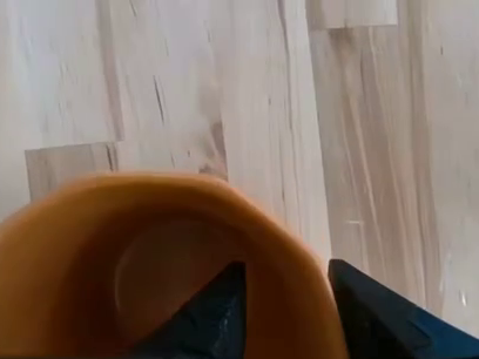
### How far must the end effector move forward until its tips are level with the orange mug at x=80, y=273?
2 cm

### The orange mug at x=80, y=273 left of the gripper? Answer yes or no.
Yes

